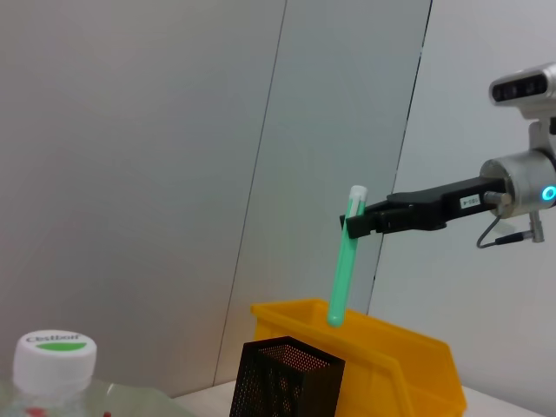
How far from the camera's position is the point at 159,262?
0.553m

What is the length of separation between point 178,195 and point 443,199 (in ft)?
0.870

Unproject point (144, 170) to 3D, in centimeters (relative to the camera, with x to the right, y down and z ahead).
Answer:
(-12.4, -3.9, 51.7)

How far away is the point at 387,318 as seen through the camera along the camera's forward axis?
97.8 centimetres

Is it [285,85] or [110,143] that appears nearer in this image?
[110,143]

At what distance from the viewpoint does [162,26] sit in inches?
19.80

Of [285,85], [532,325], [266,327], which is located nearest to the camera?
[266,327]

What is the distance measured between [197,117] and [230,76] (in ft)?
0.220

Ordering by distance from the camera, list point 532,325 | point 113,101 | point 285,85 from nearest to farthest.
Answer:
point 113,101
point 285,85
point 532,325

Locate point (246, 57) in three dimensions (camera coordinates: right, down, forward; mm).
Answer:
(-29, -175, 604)

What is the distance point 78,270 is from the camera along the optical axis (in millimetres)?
479

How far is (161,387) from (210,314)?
97 mm

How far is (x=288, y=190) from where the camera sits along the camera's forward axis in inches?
28.20

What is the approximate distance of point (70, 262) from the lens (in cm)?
47.1

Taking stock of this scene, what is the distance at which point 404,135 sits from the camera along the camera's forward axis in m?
0.981

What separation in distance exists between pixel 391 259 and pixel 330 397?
20.68 inches

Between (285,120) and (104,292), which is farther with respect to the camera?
(285,120)

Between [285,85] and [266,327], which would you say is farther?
[285,85]

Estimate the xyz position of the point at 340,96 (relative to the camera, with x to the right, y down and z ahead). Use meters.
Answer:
(0.100, -0.168, 0.781)

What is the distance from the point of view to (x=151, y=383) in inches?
22.70

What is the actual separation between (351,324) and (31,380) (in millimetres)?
505

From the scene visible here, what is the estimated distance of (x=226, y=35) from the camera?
573 millimetres

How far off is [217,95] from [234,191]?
116 millimetres
